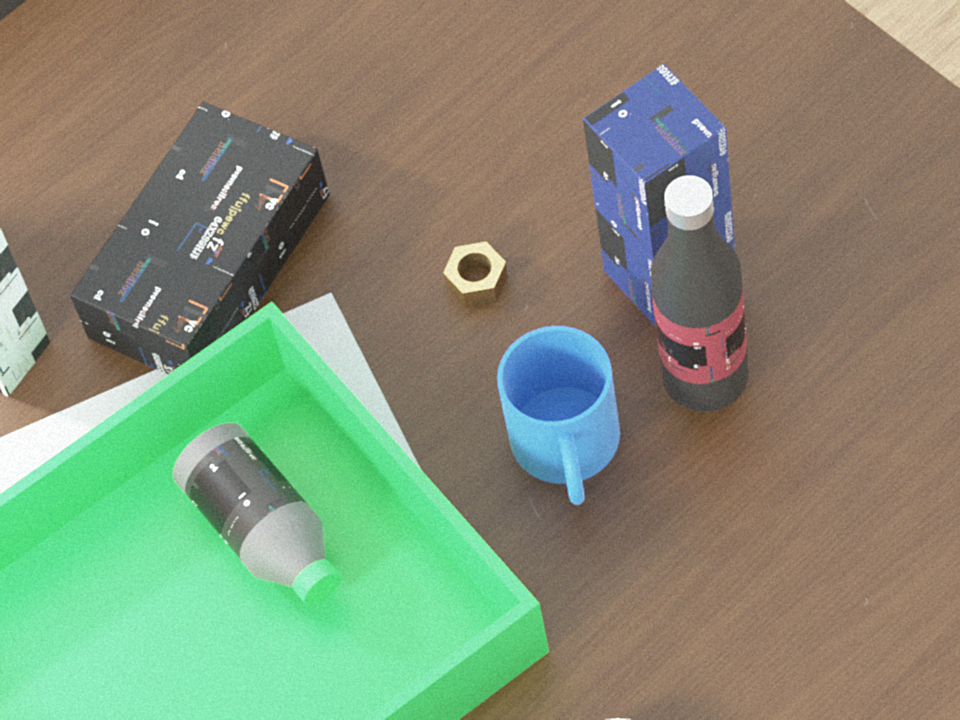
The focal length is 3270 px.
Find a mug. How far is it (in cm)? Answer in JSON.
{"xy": [559, 406], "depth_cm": 226.7}
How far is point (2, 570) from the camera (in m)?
2.250
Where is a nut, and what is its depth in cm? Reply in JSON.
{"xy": [470, 261], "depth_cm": 232.6}
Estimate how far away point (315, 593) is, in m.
2.181
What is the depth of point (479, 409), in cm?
227.7
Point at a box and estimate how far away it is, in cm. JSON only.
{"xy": [642, 169], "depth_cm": 212.8}
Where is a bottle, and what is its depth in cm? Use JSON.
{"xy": [698, 304], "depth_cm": 213.4}
